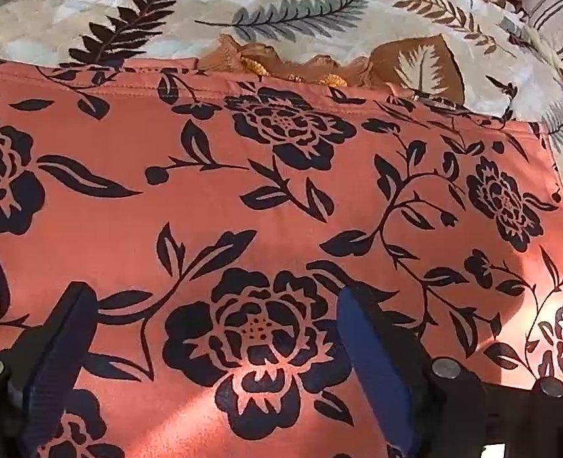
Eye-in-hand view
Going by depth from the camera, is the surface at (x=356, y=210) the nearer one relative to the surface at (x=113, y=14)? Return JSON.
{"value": true}
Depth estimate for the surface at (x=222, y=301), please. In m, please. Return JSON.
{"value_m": 0.162}
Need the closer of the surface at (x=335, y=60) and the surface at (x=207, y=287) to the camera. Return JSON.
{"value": "surface at (x=207, y=287)"}
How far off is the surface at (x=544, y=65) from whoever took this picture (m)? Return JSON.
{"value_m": 0.525}
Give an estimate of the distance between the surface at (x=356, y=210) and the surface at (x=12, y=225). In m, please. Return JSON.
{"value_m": 0.168}
